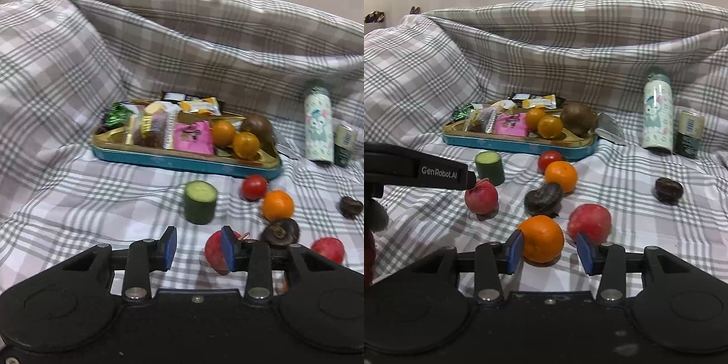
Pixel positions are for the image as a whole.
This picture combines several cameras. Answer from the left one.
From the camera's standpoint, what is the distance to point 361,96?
1.071 ft

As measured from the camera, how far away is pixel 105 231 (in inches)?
8.00

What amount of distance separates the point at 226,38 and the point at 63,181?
1.365ft

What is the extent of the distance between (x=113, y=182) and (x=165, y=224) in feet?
0.325

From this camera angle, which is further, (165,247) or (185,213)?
(185,213)

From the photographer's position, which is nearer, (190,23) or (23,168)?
(23,168)

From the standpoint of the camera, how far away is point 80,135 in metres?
0.320

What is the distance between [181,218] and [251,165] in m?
0.130

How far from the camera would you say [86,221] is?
20.9 cm

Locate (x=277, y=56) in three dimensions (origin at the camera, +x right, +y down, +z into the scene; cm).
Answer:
(19.3, -26.3, 34.3)

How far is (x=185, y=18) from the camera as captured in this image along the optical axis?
0.342m

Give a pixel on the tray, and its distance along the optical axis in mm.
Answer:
(185, 164), 293 mm

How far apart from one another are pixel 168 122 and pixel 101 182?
5.09 inches

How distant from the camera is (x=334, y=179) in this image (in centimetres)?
31.9

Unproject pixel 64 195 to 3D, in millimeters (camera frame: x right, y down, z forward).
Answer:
(-152, 18, 238)

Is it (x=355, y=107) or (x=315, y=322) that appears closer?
(x=315, y=322)

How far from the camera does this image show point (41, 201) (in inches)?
8.83

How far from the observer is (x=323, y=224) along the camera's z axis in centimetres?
23.7
